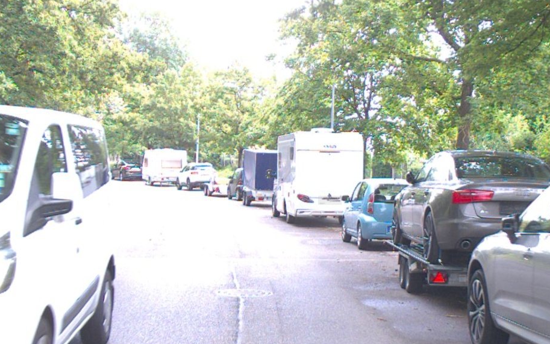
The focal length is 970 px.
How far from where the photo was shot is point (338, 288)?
1375cm

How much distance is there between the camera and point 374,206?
2127 centimetres

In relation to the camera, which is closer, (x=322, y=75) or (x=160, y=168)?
(x=322, y=75)

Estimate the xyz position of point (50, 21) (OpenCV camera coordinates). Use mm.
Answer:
(-5215, -3328, 23007)

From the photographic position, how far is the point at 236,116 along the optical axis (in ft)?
204

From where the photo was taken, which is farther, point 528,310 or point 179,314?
point 179,314

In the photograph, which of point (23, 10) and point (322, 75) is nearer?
point (23, 10)

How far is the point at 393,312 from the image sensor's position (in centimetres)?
1129

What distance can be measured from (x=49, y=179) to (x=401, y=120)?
33902mm

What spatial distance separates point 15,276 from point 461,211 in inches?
259

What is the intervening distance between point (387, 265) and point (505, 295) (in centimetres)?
909

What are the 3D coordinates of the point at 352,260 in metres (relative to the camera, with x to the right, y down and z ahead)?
(1.47, 1.61, 18.49)

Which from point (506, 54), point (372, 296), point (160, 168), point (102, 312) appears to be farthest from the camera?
point (160, 168)

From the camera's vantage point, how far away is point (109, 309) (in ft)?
30.1

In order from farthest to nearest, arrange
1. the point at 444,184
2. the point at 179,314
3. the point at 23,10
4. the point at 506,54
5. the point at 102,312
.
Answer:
the point at 23,10 > the point at 506,54 > the point at 444,184 > the point at 179,314 > the point at 102,312

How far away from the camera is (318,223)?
103 ft

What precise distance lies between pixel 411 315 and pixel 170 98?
68.0m

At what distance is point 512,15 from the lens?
56.1 ft

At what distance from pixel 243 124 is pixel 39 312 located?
52227 millimetres

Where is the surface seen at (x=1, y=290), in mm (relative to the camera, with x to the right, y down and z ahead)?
(-1616, 671, 5851)

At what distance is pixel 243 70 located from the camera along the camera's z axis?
63.0 meters

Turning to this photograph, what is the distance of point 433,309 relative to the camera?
1166 cm

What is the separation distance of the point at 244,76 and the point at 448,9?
1892 inches
